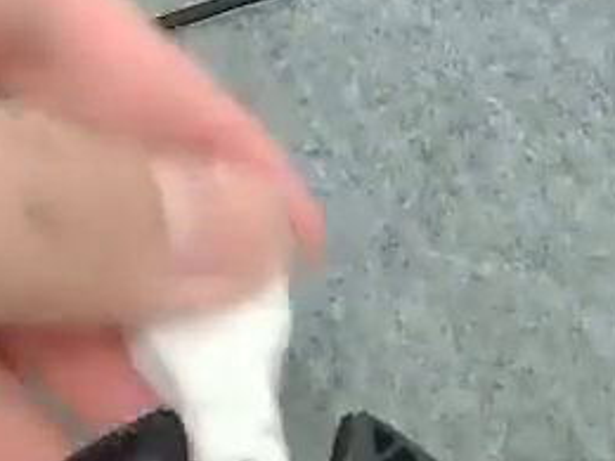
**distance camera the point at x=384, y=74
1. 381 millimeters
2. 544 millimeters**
1

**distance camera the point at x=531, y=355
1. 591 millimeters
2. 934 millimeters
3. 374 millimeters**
3

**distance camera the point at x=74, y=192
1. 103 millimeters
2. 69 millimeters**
1

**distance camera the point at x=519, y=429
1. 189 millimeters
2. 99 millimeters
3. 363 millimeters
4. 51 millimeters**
3

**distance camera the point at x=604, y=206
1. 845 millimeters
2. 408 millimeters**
2

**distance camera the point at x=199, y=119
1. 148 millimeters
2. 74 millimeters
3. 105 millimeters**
1

